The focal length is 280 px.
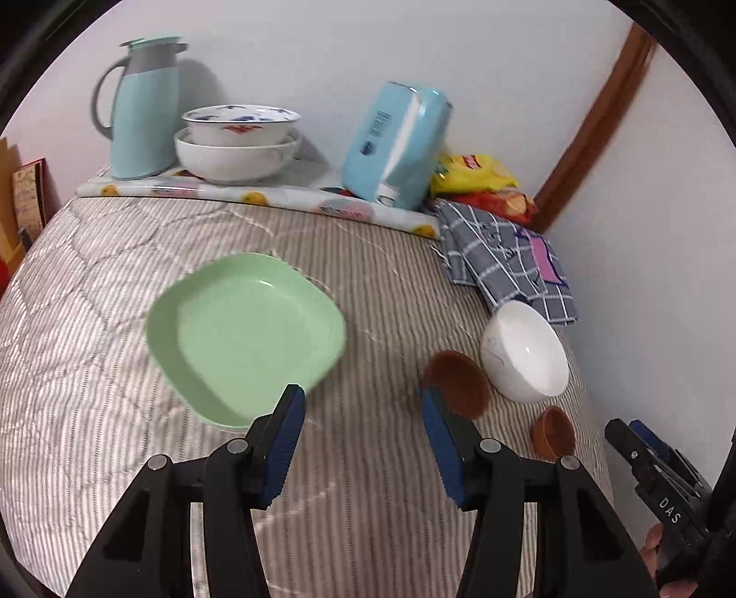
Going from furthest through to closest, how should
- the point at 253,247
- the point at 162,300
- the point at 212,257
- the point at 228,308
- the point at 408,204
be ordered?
the point at 408,204 > the point at 253,247 > the point at 212,257 > the point at 228,308 > the point at 162,300

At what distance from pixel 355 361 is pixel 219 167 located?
289mm

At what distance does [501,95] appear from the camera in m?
0.372

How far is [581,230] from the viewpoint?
483mm

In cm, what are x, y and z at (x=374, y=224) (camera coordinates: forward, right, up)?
(38.4, 1.5, 13.5)

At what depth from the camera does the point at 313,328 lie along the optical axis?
0.779 ft

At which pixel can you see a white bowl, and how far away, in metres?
(525,350), 0.308 metres

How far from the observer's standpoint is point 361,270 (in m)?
0.327

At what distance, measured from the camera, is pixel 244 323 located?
226 millimetres

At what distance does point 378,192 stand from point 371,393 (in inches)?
11.33

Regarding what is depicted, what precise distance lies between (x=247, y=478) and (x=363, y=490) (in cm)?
15.4

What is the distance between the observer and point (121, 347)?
7.11 inches

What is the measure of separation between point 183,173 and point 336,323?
36.9 centimetres

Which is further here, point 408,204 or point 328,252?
point 408,204

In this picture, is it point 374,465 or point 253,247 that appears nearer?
point 374,465

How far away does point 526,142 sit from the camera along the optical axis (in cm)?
45.6

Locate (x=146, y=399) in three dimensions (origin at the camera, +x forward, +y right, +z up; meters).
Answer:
(0.169, -0.172, -0.063)

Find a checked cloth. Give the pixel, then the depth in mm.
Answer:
[506, 253], 391 mm

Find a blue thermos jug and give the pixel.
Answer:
(143,106)

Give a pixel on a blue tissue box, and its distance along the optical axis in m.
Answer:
[396,143], 0.329 m

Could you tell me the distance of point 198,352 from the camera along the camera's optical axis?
195mm
